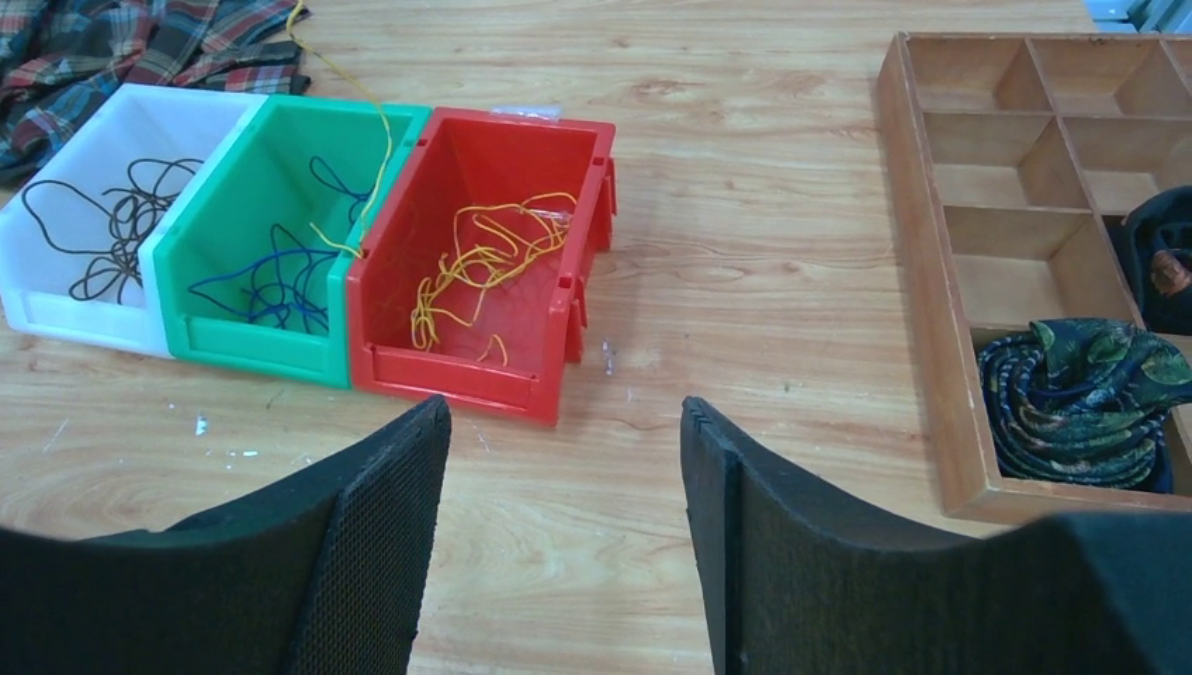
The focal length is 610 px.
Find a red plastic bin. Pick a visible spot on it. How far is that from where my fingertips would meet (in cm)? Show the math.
Where the fingertips would meet: pixel (566, 413), depth ≈ 14.9 cm
Red plastic bin: pixel (489, 161), depth ≈ 40.4 cm
Forward = object depth - fingertip depth = 40.4 - 14.9 = 25.5 cm
Right of the fingertips ≈ -6.1 cm
Down from the fingertips ≈ -13.5 cm
Straight-line distance = √(forward² + right² + down²) = √(25.5² + (-6.1)² + (-13.5)²) = 29.5 cm
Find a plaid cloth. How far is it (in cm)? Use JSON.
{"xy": [80, 45], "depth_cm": 53.8}
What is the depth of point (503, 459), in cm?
34.3
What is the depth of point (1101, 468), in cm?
27.3
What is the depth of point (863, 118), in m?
0.465
